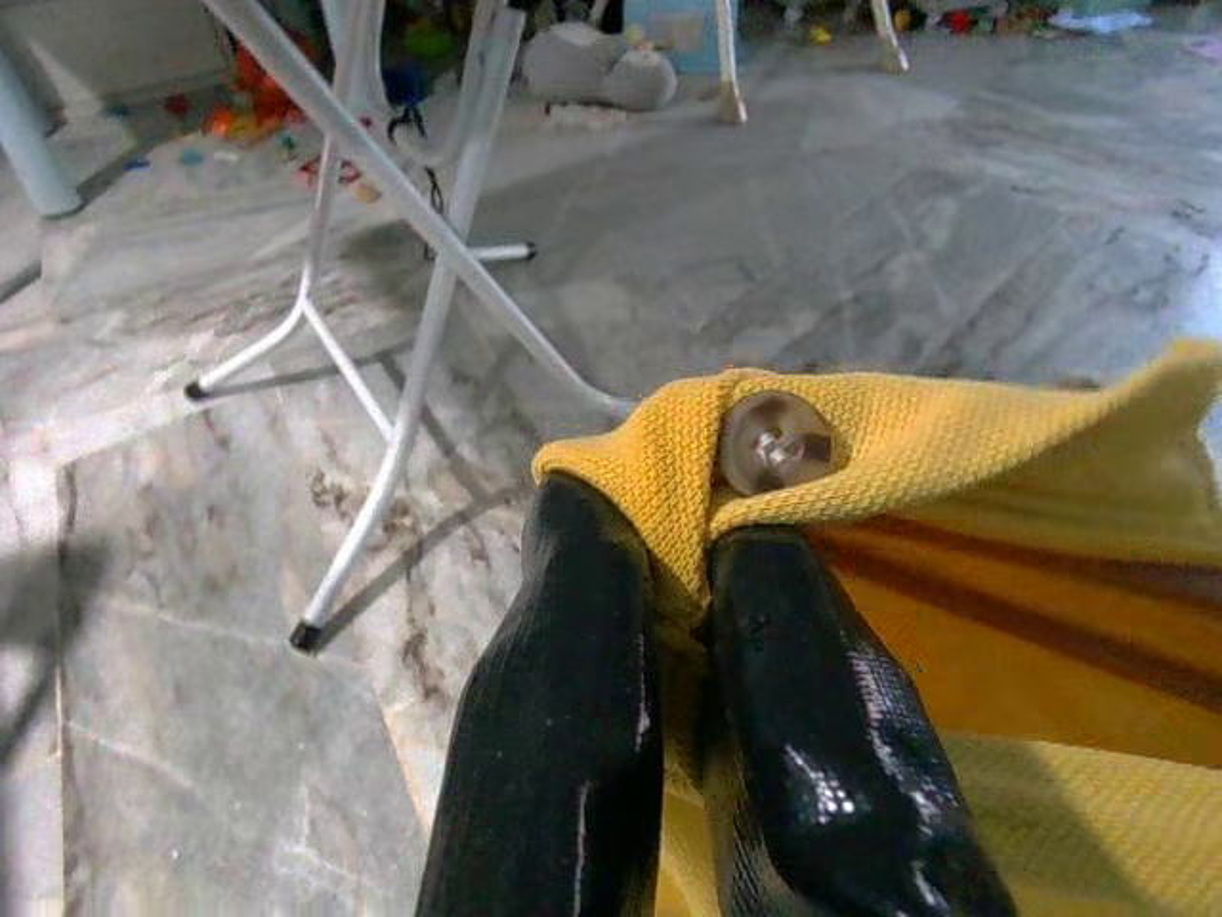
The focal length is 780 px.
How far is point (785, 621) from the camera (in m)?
0.065
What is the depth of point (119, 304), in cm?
131.1
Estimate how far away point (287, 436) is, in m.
1.091
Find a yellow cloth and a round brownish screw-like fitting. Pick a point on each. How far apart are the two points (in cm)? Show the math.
Yellow cloth: at (986, 520), depth: about 9.7 cm
Round brownish screw-like fitting: at (774, 447), depth: about 8.3 cm
Offset across the image: about 3.1 cm
Depth offset = 9.7 - 8.3 = 1.4 cm
Distance = sqrt(offset across the image^2 + depth offset^2) = sqrt(3.1^2 + 1.4^2) = 3.4 cm
